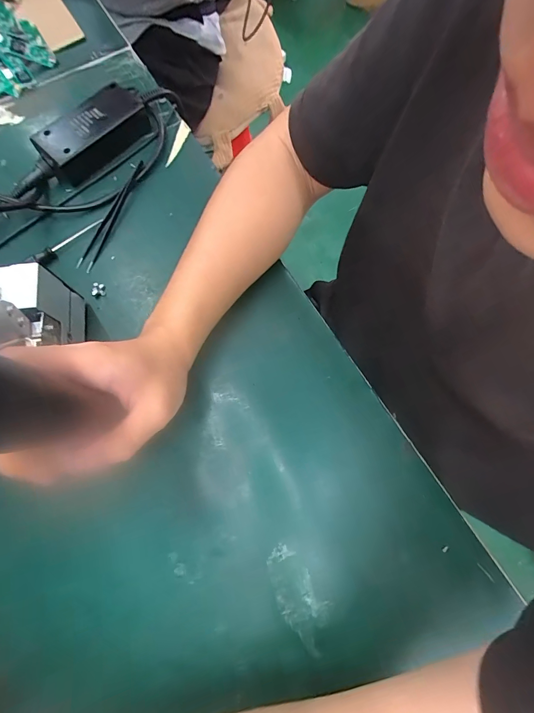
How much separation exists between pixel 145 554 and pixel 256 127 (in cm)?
88.8

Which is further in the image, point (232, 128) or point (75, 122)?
point (232, 128)

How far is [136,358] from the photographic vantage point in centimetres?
22.8

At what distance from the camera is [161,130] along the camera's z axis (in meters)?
0.395

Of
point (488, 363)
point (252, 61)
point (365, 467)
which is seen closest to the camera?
point (488, 363)

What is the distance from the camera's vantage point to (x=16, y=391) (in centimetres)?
13.6

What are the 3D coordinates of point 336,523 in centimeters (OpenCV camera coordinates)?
(6.2, 14.9, 30.4)

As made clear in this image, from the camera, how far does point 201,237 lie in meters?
0.304

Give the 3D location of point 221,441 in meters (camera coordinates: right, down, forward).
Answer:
(-0.042, 0.079, 0.314)

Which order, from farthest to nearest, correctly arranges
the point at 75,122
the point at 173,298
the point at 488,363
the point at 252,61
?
the point at 252,61 → the point at 75,122 → the point at 173,298 → the point at 488,363

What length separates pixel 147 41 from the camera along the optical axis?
0.579 meters

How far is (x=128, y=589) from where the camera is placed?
0.288 metres

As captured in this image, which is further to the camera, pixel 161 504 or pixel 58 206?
pixel 58 206

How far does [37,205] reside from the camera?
35.4 centimetres

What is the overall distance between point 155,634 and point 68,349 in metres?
0.242

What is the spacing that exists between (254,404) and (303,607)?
17.1 cm

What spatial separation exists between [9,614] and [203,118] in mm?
819

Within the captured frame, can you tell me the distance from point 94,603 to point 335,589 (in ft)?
0.662

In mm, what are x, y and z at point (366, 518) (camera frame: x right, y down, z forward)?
(90, 145, 306)

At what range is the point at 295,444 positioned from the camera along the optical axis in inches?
12.68

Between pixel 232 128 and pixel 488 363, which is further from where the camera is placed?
pixel 232 128

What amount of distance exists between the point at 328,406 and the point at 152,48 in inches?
26.83

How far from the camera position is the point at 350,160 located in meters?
0.297
